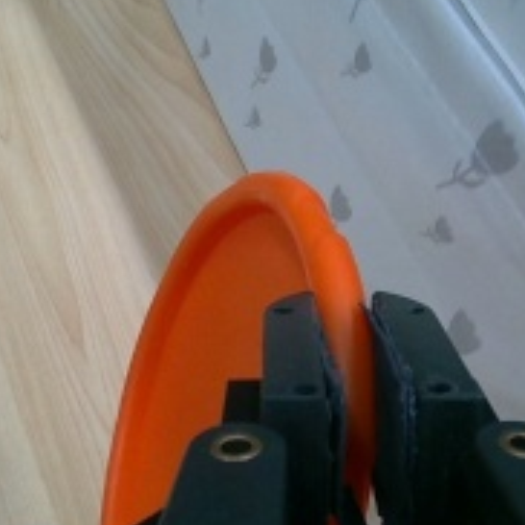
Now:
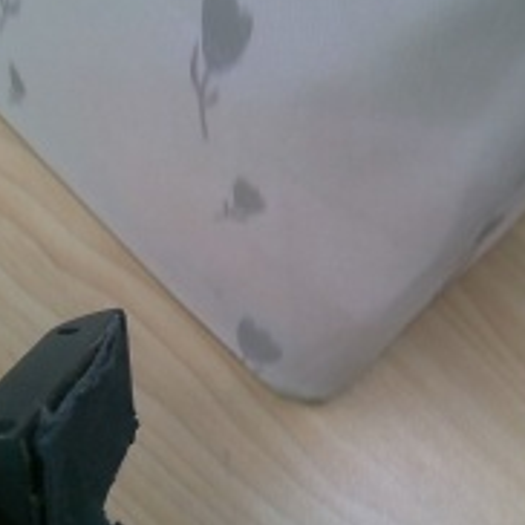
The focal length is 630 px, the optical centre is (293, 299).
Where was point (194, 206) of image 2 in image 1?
hidden
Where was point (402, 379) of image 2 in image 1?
hidden
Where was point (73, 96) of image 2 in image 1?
hidden
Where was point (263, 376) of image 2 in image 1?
hidden
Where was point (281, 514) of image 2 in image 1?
out of view
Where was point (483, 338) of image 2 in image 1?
out of view
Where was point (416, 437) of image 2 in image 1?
out of view
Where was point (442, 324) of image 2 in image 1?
out of view
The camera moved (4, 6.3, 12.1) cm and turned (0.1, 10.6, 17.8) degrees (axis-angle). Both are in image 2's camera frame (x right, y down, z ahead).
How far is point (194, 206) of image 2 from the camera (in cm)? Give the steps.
Same point in image 1: hidden, so can't triangulate
Estimated depth: about 19.1 cm
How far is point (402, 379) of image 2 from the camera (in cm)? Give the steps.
Same point in image 1: hidden, so can't triangulate
Estimated depth: about 24.5 cm
